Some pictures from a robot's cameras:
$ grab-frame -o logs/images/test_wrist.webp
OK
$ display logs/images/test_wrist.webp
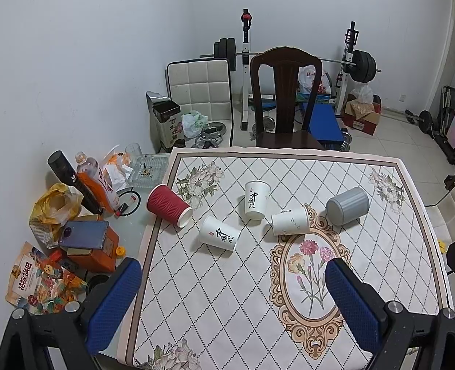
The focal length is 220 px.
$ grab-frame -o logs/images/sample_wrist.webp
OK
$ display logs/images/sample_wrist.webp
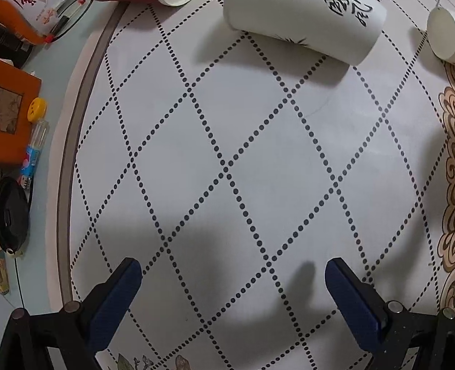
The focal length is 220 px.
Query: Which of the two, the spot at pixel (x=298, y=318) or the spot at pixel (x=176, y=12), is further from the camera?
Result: Between the spot at pixel (x=298, y=318) and the spot at pixel (x=176, y=12), the object deeper in the scene is the spot at pixel (x=176, y=12).
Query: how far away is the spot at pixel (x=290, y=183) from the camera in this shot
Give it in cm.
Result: From the lens, the spot at pixel (x=290, y=183) is about 12.7 cm away.
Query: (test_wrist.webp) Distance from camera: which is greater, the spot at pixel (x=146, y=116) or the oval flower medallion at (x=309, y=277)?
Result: Of the pair the spot at pixel (x=146, y=116) and the oval flower medallion at (x=309, y=277), the one farther out is the spot at pixel (x=146, y=116).
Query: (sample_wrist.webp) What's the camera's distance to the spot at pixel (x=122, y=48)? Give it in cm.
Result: Along the camera's viewing axis, the spot at pixel (x=122, y=48) is 15.8 cm out.
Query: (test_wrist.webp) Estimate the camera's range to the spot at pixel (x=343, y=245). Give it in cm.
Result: From where the picture was taken, the spot at pixel (x=343, y=245) is about 51.1 cm away.
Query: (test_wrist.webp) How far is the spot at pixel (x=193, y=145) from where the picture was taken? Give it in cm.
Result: The camera is separated from the spot at pixel (x=193, y=145) by 127.3 cm.
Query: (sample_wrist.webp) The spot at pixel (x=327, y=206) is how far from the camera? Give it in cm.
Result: Seen from the camera, the spot at pixel (x=327, y=206) lies at a depth of 12.2 cm.
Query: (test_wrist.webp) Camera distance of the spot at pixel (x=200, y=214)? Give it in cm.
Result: The distance between the camera and the spot at pixel (x=200, y=214) comes out to 60.8 cm.
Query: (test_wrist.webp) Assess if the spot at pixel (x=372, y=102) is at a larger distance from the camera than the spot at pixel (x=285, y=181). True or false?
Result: True
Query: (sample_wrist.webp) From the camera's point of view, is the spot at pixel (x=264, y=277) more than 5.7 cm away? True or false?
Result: True
